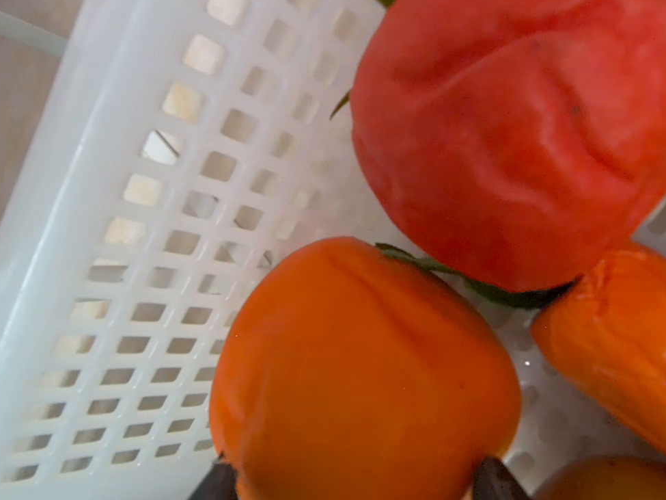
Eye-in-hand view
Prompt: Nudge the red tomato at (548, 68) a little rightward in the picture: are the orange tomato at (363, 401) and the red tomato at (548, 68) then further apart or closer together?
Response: Further apart

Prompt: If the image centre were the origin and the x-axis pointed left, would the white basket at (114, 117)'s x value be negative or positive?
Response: Positive

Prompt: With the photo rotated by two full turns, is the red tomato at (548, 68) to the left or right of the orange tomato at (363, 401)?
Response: Right

